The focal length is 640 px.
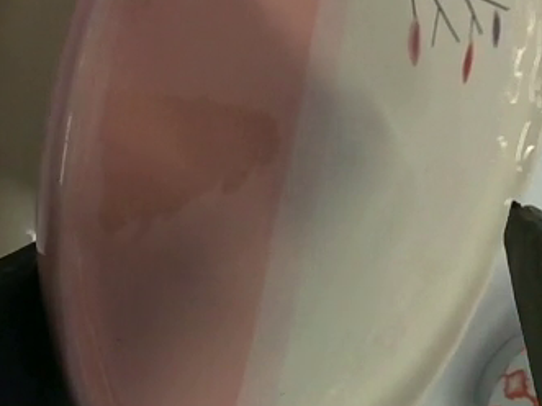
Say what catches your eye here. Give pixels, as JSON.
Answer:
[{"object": "cream plate", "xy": [305, 161]}]

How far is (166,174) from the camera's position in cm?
12.3

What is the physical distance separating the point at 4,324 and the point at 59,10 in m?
0.083

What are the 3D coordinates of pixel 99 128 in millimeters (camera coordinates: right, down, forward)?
(-27, -12, 106)

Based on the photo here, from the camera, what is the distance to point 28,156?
0.167m

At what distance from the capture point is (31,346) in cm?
11.2

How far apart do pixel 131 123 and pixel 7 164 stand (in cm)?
6.7

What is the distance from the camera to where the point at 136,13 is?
10.8 cm

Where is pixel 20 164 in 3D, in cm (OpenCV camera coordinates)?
(-6.2, -1.0, 16.7)

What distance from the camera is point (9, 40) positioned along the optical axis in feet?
0.501

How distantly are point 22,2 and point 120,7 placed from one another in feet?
0.193

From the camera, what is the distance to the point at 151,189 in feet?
0.395

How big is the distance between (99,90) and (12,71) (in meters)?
0.063

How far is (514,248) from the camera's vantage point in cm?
14.1

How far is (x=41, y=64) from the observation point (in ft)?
0.520
